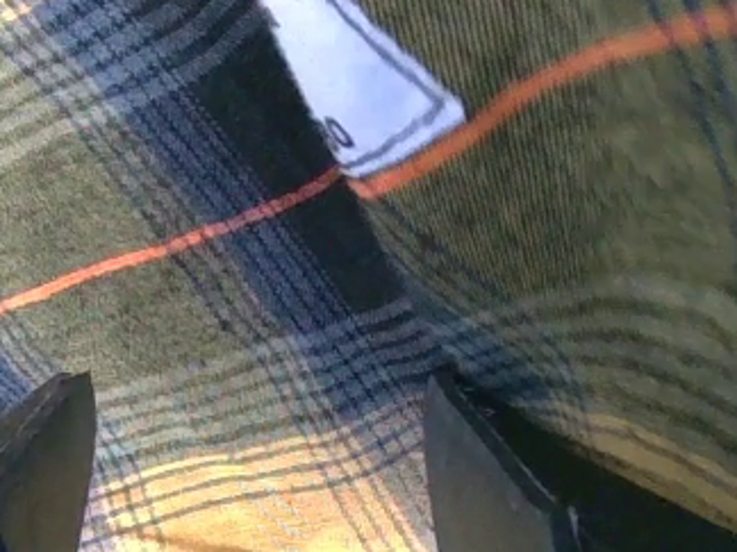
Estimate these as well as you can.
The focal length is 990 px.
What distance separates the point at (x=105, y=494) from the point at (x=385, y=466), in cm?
5.4 centimeters
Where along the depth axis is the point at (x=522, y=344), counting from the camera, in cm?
12.1 centimeters
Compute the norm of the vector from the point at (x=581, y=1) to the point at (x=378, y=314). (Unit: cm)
6.2 centimeters
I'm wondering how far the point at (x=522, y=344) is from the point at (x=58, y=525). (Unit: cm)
6.3 centimeters
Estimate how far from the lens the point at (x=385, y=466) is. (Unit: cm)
15.7 centimeters
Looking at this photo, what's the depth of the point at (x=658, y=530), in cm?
8.6 centimeters
